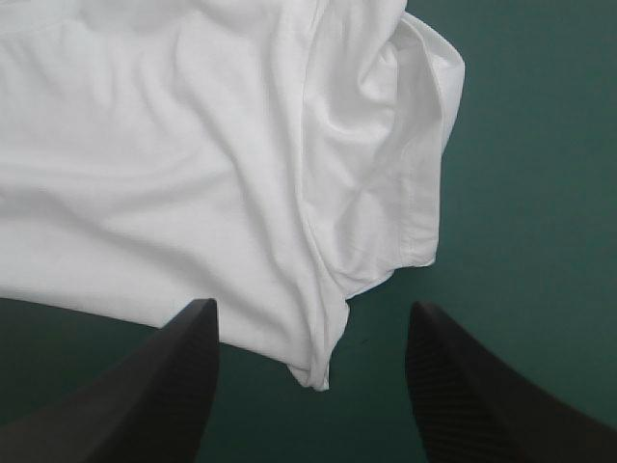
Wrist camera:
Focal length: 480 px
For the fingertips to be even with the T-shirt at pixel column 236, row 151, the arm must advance 20 cm.
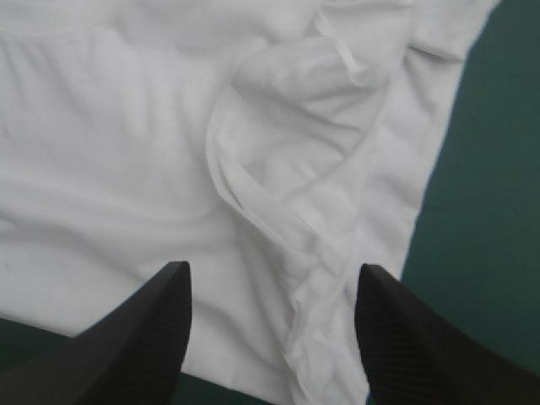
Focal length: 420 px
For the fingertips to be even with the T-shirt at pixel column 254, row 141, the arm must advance 13 cm.
